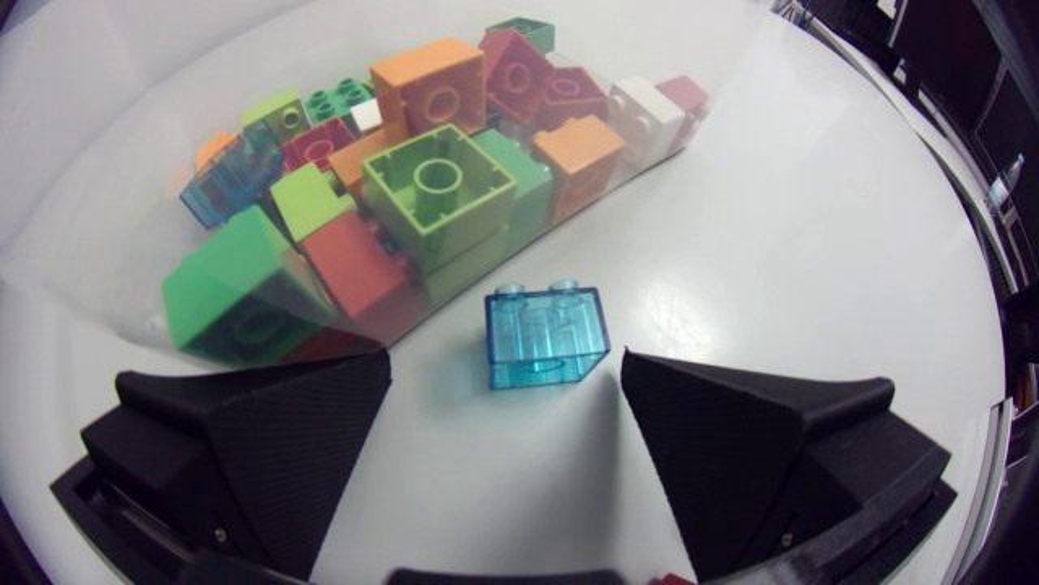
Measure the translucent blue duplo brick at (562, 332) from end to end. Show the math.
True size ≈ 3.0 cm
Edges: (487, 338), (604, 329)
Apparent size = √((604 − 487)² + (338 − 329)²) = 117 px
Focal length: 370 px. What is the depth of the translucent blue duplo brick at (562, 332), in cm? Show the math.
Distance from the camera = focal length × true size ÷ apparent size = 370 × 3.0 ÷ 117 = 9.5 cm
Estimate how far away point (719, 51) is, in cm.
11.0
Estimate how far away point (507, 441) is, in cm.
10.5
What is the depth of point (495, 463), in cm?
10.1
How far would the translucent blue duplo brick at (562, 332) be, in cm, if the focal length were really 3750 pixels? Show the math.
Distance from the camera = focal length × true size ÷ apparent size = 3750 × 3.0 ÷ 117 = 96.2 cm
